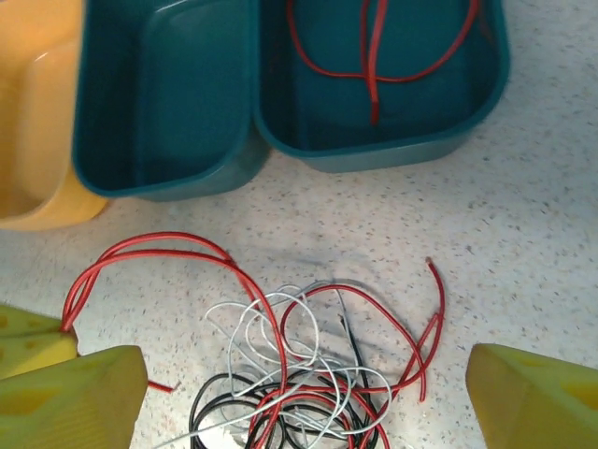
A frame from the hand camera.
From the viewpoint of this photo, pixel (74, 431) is 6.7cm away.
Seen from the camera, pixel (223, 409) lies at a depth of 28.6cm.
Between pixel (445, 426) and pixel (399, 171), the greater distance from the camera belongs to pixel (399, 171).
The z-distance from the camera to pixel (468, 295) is 25.2cm.
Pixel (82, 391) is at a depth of 6.9cm.
